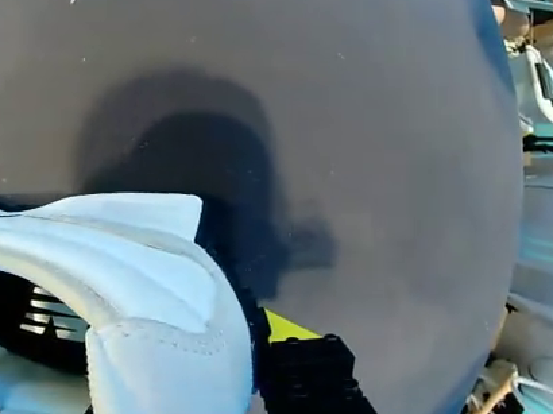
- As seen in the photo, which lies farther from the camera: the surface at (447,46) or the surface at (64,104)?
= surface at (447,46)
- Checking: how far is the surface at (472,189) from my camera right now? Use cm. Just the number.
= 18.9
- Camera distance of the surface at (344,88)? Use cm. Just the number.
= 15.3
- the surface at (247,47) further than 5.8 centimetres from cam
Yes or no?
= Yes
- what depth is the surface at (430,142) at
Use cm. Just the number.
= 17.3
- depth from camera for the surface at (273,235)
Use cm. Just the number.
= 14.7
